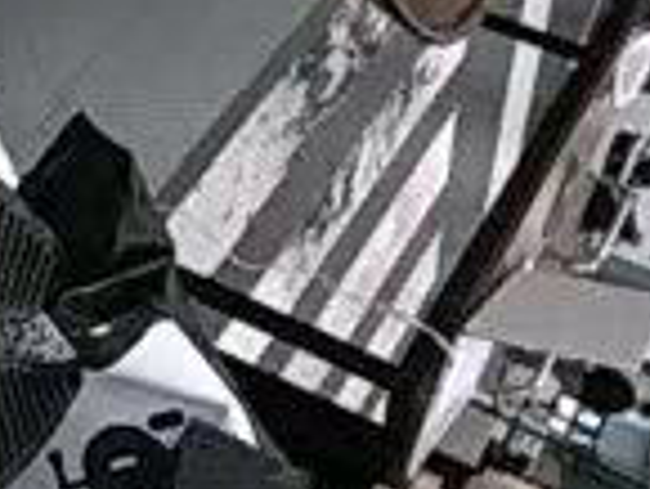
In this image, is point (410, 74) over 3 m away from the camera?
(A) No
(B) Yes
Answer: B
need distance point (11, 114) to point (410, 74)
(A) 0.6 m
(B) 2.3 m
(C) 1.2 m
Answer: B
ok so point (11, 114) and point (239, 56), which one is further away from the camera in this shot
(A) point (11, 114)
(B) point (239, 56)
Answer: B
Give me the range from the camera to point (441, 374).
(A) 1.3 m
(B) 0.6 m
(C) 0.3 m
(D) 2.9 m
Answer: A
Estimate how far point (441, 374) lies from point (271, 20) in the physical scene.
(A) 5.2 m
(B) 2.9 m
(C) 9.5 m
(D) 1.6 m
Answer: D
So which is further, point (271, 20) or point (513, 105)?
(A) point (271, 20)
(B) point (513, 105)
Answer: B
